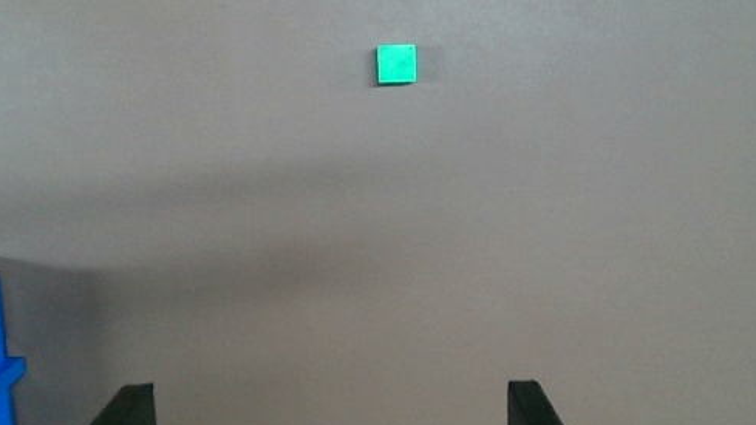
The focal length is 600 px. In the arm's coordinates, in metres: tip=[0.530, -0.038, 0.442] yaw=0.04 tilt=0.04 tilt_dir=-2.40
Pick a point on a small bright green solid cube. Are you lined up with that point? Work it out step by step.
Small bright green solid cube: pixel (396, 57)
Where the gripper would land: (371, 171)
Offset right in the picture ~ 0.024 m
Offset up in the picture ~ 0.111 m
Picture right, in the arm's axes = (cos(yaw), sin(yaw)) = (cos(0.04), sin(0.04)) = (0.999, 0.040)
Picture up, in the arm's axes = (-sin(yaw), cos(yaw)) = (-0.040, 0.999)
Move = offset right * picture right + offset up * picture up = 0.024 * (0.999, 0.040) + 0.111 * (-0.040, 0.999) = (0.020, 0.112) m
Goal = tip + move = (0.530, -0.038) + (0.020, 0.112) = (0.550, 0.074) m
Distance to move = sqrt(0.020**2 + 0.112**2) = 0.114 m
Lined up (within 0.02 m)? 0.114 >= 0.02, so no
